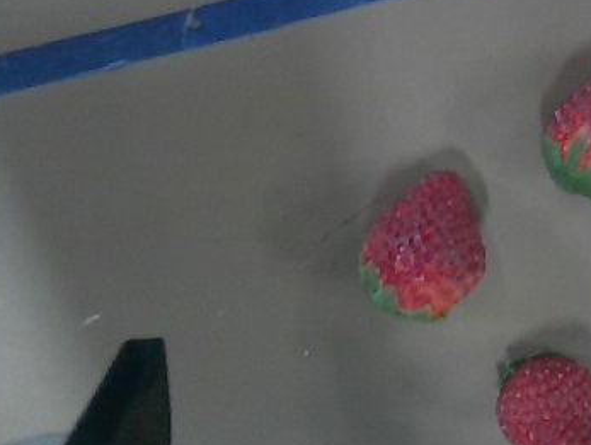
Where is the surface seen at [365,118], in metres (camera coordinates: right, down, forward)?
(0.018, -0.027, 0.206)

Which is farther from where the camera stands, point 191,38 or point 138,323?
point 138,323

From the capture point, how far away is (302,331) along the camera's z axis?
0.236 metres

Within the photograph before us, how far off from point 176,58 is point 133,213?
0.146 feet

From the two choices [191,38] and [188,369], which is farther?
[188,369]

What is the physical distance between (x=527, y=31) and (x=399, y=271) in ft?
0.227

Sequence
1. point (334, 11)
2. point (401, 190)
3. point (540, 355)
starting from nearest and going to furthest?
1. point (334, 11)
2. point (401, 190)
3. point (540, 355)

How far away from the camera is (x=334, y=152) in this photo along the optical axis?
210mm

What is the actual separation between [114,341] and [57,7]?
9.6cm

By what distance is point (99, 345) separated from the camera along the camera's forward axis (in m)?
0.233

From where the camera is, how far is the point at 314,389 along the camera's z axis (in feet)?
0.806

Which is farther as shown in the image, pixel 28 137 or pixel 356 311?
pixel 356 311

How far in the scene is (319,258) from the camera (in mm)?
225

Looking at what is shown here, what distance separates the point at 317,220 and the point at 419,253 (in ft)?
0.112

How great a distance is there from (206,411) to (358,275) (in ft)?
0.210

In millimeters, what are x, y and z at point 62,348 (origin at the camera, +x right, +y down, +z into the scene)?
(-66, 35, 233)

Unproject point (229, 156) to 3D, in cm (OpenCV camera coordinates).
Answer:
(-1.7, -1.7, 20.9)

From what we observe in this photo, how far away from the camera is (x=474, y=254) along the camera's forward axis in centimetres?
20.1

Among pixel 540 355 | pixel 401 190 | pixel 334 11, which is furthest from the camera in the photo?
pixel 540 355

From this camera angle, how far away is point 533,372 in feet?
0.762

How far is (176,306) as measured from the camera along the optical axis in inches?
9.01

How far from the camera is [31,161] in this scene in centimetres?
20.7

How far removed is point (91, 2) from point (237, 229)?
70 millimetres
